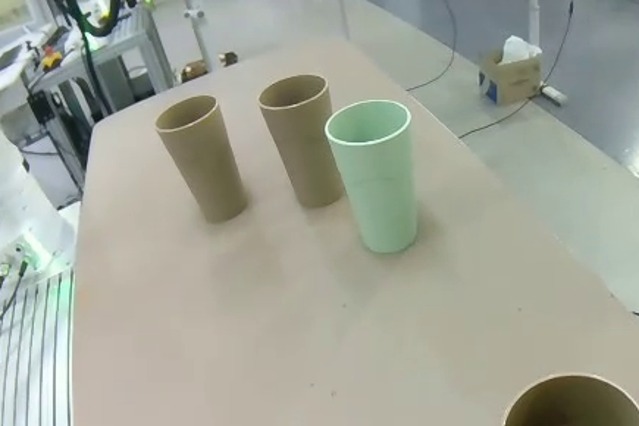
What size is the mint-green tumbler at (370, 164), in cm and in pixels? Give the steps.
Physical size ≈ 17.2 cm
Edge pixels: (366, 102), (376, 251)
Size in the image = sqrt((376 - 366)^2 + (251 - 102)^2) = 149 px
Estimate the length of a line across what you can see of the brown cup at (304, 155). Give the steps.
Physical size ≈ 17.5 cm
Edge pixels: (289, 77), (315, 206)
Size in the image = sqrt((315 - 289)^2 + (206 - 77)^2) = 132 px
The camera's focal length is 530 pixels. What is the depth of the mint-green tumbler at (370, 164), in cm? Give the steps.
Distance = focal length * physical size / size in the image = 530 * 17.2 / 149 = 61.2 cm
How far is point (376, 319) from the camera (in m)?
0.553
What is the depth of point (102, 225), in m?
0.757
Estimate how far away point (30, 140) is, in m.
2.140
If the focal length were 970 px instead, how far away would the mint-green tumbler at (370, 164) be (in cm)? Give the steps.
Distance = focal length * physical size / size in the image = 970 * 17.2 / 149 = 112.0 cm
